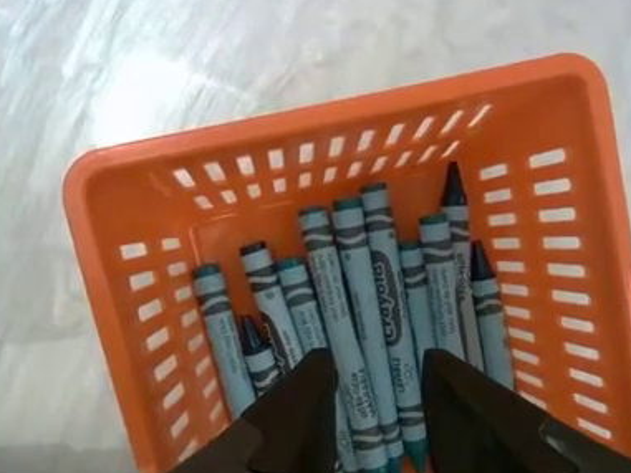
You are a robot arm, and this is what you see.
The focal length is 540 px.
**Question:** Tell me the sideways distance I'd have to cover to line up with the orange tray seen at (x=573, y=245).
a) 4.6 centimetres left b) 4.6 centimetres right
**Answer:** b

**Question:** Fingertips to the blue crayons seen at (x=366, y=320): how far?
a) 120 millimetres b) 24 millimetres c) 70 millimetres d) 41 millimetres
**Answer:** d

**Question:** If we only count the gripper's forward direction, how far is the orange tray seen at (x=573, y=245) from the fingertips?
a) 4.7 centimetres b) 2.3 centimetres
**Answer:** b

